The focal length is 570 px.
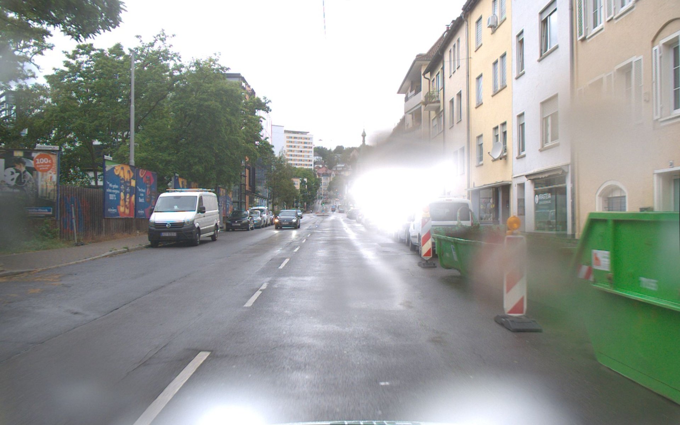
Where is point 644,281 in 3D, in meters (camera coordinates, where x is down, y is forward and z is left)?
(0.60, 4.99, -2.60)

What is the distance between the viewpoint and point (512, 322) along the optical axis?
7445 mm

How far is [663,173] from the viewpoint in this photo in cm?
1411

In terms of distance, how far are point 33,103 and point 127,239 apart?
107 feet

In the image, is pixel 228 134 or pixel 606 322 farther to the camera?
pixel 228 134

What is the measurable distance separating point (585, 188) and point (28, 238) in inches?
777

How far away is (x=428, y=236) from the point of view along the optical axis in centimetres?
1591

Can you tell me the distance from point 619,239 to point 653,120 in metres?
10.6

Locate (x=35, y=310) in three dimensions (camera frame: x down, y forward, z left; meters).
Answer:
(1.41, 8.32, 4.51)

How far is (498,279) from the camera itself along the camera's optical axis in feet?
37.7

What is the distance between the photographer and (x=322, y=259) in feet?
56.3

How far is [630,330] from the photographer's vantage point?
535 centimetres

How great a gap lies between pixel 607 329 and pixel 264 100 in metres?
52.9

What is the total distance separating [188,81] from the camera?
43.0 metres

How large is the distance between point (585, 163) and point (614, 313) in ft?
45.5

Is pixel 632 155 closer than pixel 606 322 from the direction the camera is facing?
No

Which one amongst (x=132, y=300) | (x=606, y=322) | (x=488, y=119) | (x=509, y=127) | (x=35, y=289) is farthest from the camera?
(x=488, y=119)

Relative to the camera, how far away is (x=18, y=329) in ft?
22.9

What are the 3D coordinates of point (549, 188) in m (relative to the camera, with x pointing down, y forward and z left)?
(-0.77, 22.11, -7.90)

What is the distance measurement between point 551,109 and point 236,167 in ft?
89.0

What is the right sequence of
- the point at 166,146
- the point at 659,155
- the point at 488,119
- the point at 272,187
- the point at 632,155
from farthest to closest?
the point at 272,187, the point at 166,146, the point at 488,119, the point at 632,155, the point at 659,155

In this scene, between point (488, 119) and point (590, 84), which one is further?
point (488, 119)

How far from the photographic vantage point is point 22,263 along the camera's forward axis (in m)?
15.5
